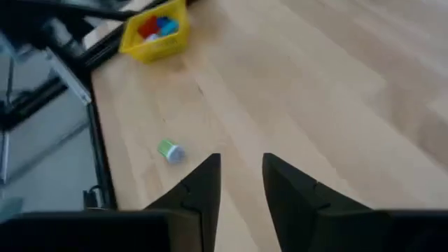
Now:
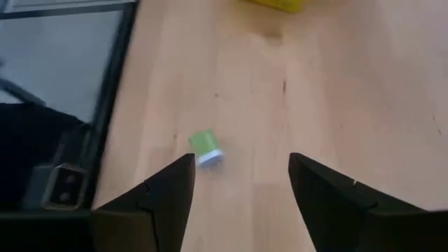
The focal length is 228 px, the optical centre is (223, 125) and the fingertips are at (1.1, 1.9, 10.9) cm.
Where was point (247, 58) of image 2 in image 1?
[171, 89]
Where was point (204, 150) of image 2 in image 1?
[167, 149]
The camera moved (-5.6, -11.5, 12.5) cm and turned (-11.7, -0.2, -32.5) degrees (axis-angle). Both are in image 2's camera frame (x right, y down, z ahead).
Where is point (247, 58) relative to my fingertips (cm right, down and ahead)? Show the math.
Match in image 1: (171, 89)
Lens distortion: small
Without the rotation = (171, 89) rotated by (11.7, 0.2, 32.5) degrees = (211, 17)
Disparity in y = 17 - 58 = -41 px
Pixels from centre = 17 - 125 = -108 px
Depth = (focal length × move down - pixels from centre × move ahead) / disparity = (228 × (-11.5) - (-108) × 12.5) / (-41) = (-2622 - (-1350)) / (-41) = -1272 / (-41) = 31.0 cm
Right of the camera = (x - centre x) × depth / focal length = (247 - 223) × 31.0 / 228 = 3.3 cm
Down from the camera = (y - centre y) × depth / focal length = (58 - 125) × 31.0 / 228 = -9.1 cm
From the fingertips = (right, down, depth) - fingertips = (3.3, -9.1, 31.0) - (1.1, 1.9, 10.9) = (2.2, -11.0, 20.1) cm
Between the fingers? no
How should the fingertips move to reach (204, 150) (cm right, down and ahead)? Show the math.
Match in image 1: (167, 149)
Lens distortion: small
Without the rotation = (167, 149) rotated by (11.7, 0.2, 32.5) degrees = (176, 71)
Disparity in y = 71 - 150 = -79 px
Pixels from centre = 71 - 125 = -54 px
Depth = (focal length × move down - pixels from centre × move ahead) / disparity = (228 × (-11.5) - (-54) × 12.5) / (-79) = (-2622 - (-675)) / (-79) = -1947 / (-79) = 24.6 cm
Right of the camera = (x - centre x) × depth / focal length = (204 - 223) × 24.6 / 228 = -2.1 cm
Down from the camera = (y - centre y) × depth / focal length = (150 - 125) × 24.6 / 228 = 2.7 cm
From the fingertips = (right, down, depth) - fingertips = (-2.1, 2.7, 24.6) - (1.1, 1.9, 10.9) = (-3.2, 0.8, 13.7) cm
Between the fingers? no
